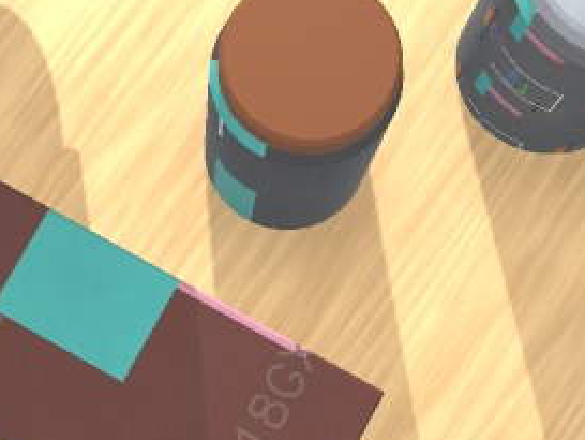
How much farther the jar at (301, 97) is than the box at (18, 320) from the camera: 0.17 meters.
Pixel (536, 5) appears at a camera distance of 0.56 meters.
Between the jar at (301, 97) and the box at (18, 320), the distance is 0.19 meters.
